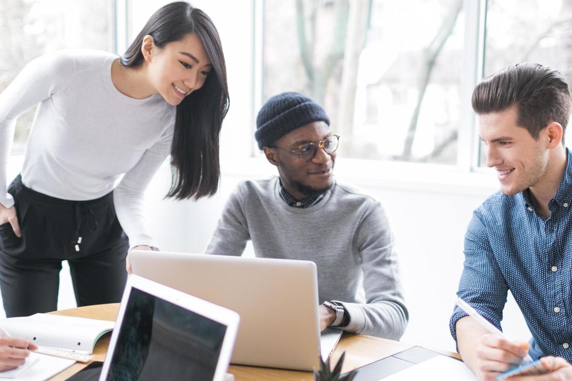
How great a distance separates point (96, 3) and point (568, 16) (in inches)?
89.1

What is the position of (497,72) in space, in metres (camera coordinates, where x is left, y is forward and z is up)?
(-0.53, 1.66, 0.29)

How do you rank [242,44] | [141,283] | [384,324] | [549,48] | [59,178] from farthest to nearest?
[242,44], [549,48], [59,178], [384,324], [141,283]

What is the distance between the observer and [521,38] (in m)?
2.88

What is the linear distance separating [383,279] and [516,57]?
1553 mm

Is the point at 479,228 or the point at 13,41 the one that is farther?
the point at 13,41

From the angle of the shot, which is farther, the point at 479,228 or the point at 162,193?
the point at 162,193

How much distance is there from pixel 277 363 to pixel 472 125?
6.38 ft

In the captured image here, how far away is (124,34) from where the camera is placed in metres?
3.63

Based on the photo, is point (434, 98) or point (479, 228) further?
point (434, 98)

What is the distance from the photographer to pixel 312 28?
3.49 meters

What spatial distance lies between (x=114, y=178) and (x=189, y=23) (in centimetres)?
64

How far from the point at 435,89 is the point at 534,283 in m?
1.69

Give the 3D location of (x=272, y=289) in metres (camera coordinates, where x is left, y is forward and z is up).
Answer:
(0.03, 1.30, -0.19)

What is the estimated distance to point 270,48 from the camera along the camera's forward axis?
3.67 m

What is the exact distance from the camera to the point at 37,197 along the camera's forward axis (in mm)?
2205

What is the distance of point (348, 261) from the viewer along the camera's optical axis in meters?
1.95

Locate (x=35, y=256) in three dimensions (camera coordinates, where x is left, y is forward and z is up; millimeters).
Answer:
(800, 2189, -211)

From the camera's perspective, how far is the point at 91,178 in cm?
221

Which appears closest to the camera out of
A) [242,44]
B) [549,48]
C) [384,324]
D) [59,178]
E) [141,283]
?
[141,283]

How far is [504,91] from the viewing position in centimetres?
161

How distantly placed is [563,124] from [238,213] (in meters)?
0.96

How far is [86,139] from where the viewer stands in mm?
2140
